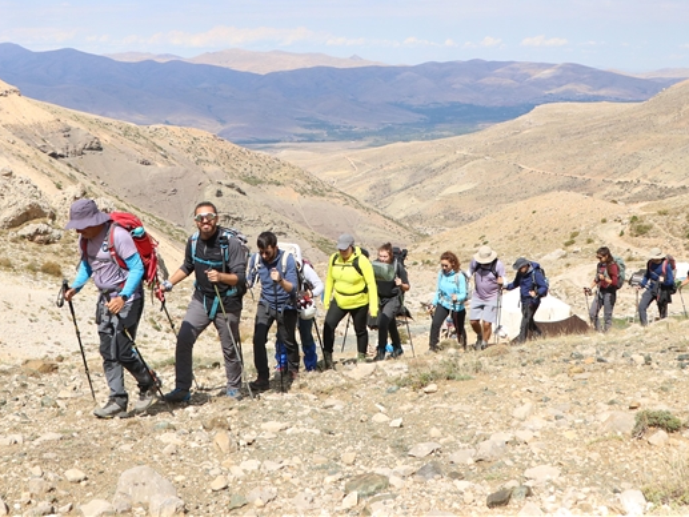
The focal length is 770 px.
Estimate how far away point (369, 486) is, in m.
5.78
